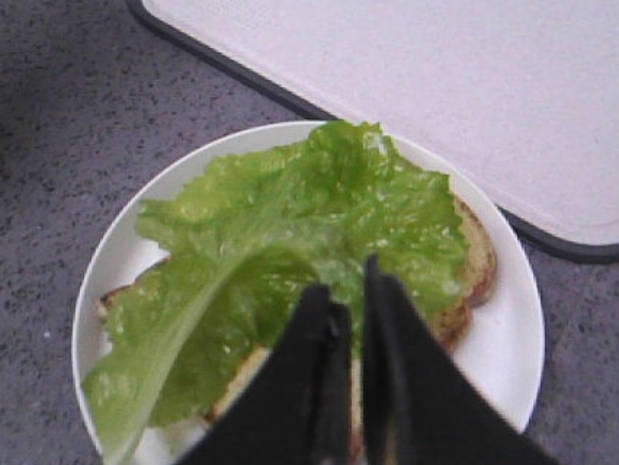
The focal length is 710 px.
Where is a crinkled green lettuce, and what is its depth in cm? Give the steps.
Pixel: (284, 218)
Opposite edges: (113, 344), (446, 176)
Apparent span = √((446 − 113)² + (344 − 176)²) = 373 px
Actual span ≈ 14.0 cm
Distance from the camera = focal length × actual span ÷ apparent span = 710 × 14.0 ÷ 373 = 26.6 cm
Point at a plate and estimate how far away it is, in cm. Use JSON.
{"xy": [500, 356], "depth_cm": 28.6}
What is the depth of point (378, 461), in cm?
9.0
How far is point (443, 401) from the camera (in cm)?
7.8
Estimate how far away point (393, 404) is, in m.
0.079
